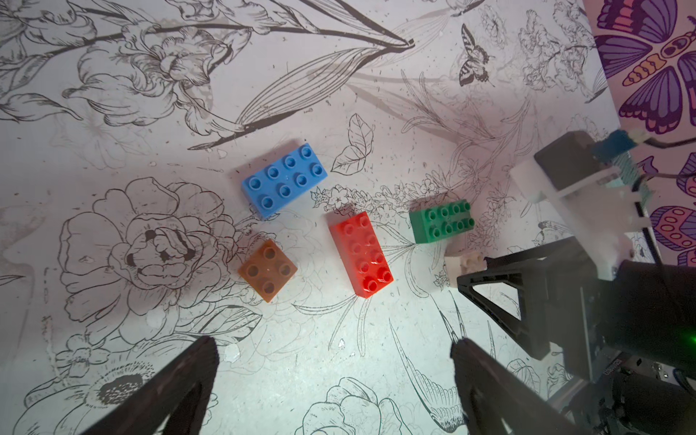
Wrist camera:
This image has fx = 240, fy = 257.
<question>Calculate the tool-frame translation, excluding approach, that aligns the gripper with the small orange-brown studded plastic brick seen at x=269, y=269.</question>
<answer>left: 5.0 cm and down: 2.8 cm</answer>
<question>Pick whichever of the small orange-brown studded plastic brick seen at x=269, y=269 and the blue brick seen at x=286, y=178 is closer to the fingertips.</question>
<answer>small orange-brown studded plastic brick</answer>
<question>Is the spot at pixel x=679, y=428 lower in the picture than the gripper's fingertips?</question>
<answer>yes</answer>
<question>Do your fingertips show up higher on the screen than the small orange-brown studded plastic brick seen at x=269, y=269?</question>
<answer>no</answer>
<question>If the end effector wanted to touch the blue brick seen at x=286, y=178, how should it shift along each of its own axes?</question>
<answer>left: 4.0 cm, up: 2.3 cm and forward: 12.4 cm</answer>
